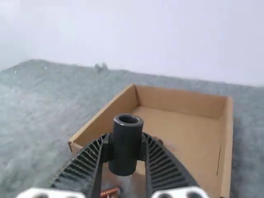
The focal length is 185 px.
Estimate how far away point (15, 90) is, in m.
0.417
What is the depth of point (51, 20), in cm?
49.0
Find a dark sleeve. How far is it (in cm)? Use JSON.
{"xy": [125, 150], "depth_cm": 11.2}
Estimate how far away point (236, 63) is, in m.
0.351
